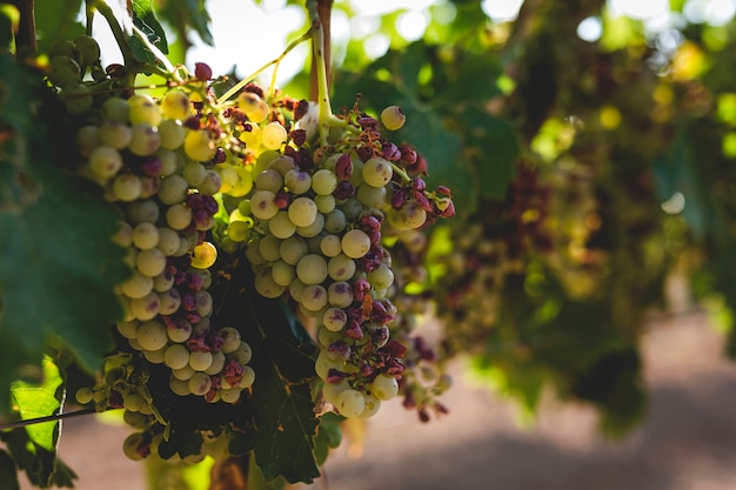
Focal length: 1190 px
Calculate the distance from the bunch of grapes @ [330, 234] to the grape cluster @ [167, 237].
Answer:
Roughly 8.6 cm.
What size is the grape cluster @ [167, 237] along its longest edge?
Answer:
14.3 cm.
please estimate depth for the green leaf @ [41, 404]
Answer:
It's 67.1 cm away.
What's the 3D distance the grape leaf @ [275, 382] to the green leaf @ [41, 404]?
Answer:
Just about 14.6 cm.
